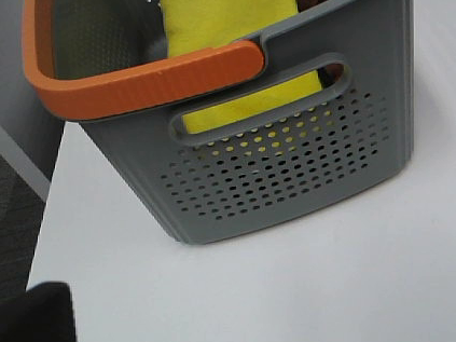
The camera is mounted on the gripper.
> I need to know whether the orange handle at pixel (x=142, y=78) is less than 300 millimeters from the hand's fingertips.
yes
